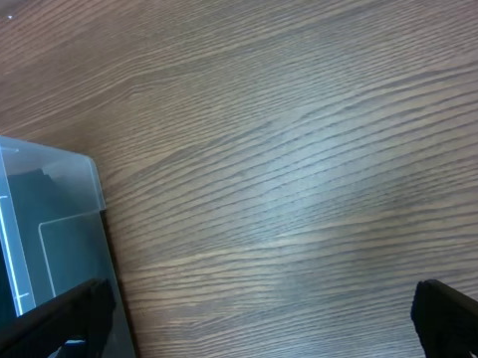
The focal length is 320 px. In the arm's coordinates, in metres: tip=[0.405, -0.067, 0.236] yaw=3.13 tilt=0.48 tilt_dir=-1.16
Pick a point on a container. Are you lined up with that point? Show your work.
Container: at (43, 182)
Going straight down, the gripper lands at: (312, 212)
Offset right in the image ≈ -0.250 m
Offset up in the image ≈ 0.029 m
Image right, in the arm's axes = (cos(yaw), sin(yaw)) = (cos(3.13), sin(3.13)) = (-1.000, 0.012)
Image up, in the arm's axes = (-sin(yaw), cos(yaw)) = (-0.012, -1.000)
Move = offset right × image right + offset up × image up = -0.250 × (-1.000, 0.012) + 0.029 × (-0.012, -1.000) = (0.250, -0.032) m
Goal = tip + move = (0.405, -0.067) + (0.250, -0.032) = (0.655, -0.099) m
Distance to move = √(0.250² + (-0.032)²) = 0.252 m
Lined up (within 0.02 m)? 0.252 ≥ 0.02, so no
